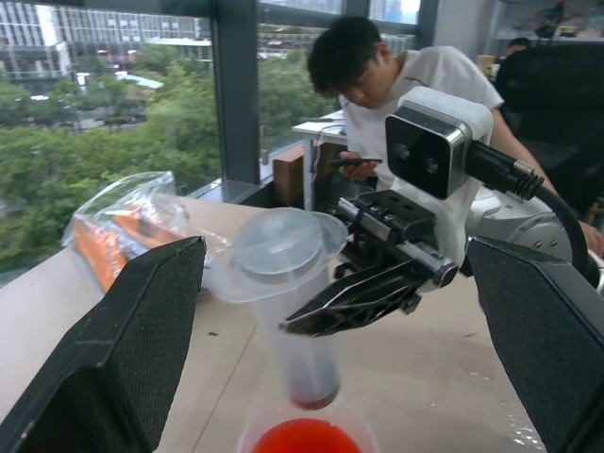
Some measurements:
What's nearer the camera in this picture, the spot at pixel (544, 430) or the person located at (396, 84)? the spot at pixel (544, 430)
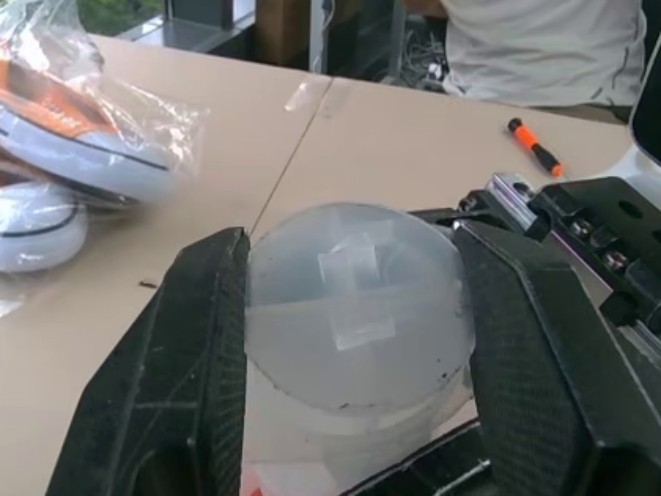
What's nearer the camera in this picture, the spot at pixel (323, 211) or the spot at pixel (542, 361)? the spot at pixel (542, 361)
